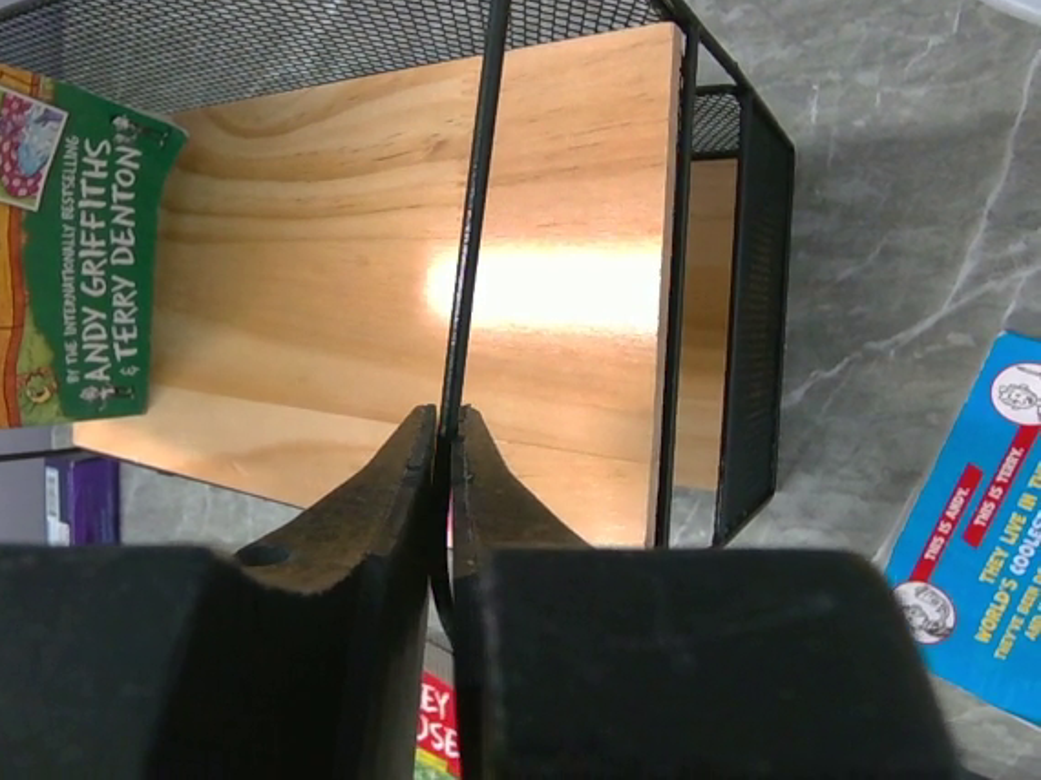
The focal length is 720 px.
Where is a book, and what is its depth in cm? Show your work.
Pixel: (15, 181)
Opposite edges: (28, 72), (28, 424)
Span in the image = 424 - 72 = 352 px
Physical span: about 12.8 cm
Distance = focal length * physical span / span in the image = 720 * 12.8 / 352 = 26.2 cm
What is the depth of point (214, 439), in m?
0.28
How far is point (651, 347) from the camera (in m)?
0.19
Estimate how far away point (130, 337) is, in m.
0.30
